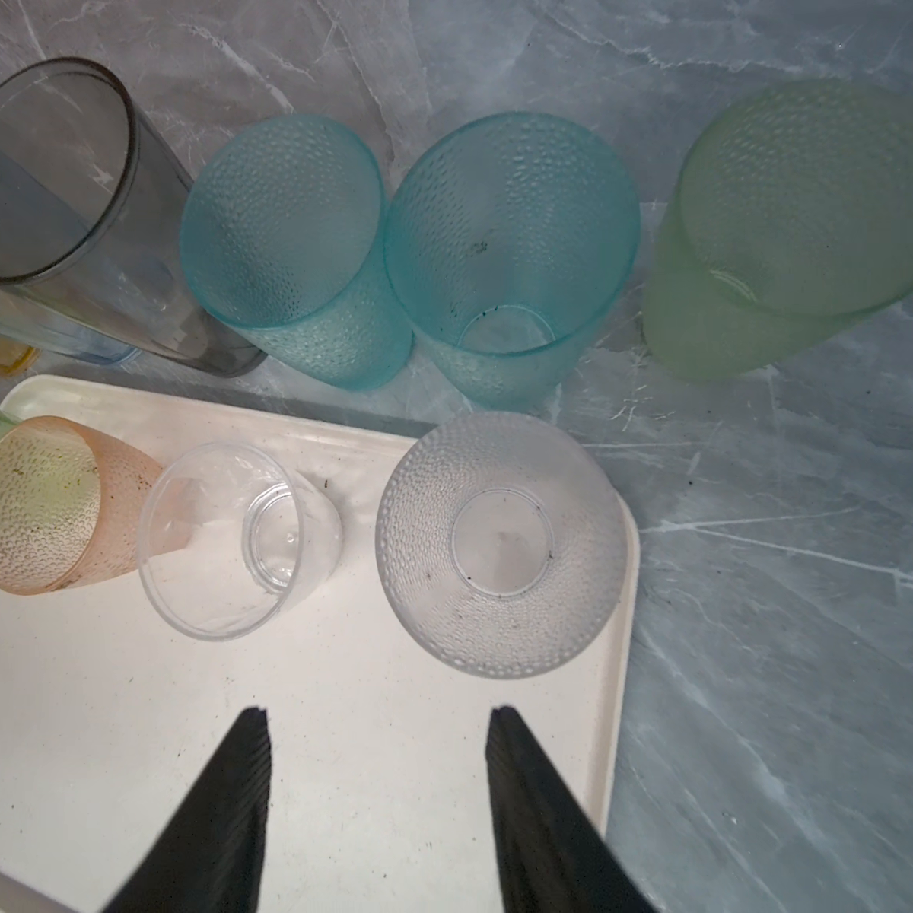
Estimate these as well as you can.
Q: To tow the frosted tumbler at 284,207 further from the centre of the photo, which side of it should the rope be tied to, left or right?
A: left
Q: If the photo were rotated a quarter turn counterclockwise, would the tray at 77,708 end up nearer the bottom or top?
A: bottom
